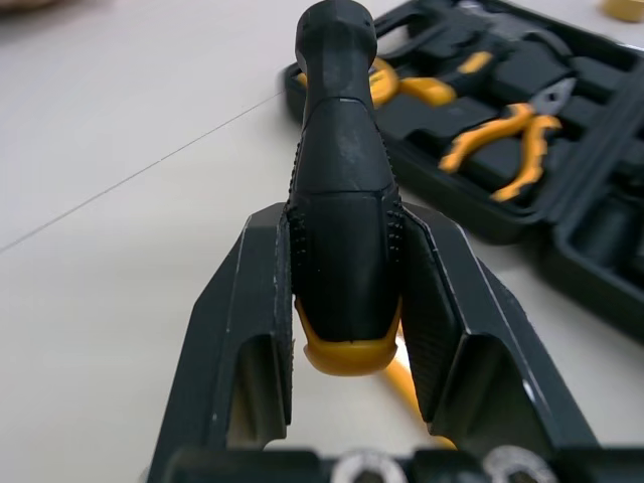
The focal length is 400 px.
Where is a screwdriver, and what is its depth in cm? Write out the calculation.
Pixel: (343, 206)
Endpoints: (290, 192), (394, 183)
Span in the image = sqrt((394 - 290)^2 + (192 - 183)^2) = 104 px
Real span ≈ 2.3 cm
Distance from the camera = focal length * real span / span in the image = 400 * 2.3 / 104 = 8.8 cm
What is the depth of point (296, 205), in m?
0.09
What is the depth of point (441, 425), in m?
0.07
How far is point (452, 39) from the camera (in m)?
0.31
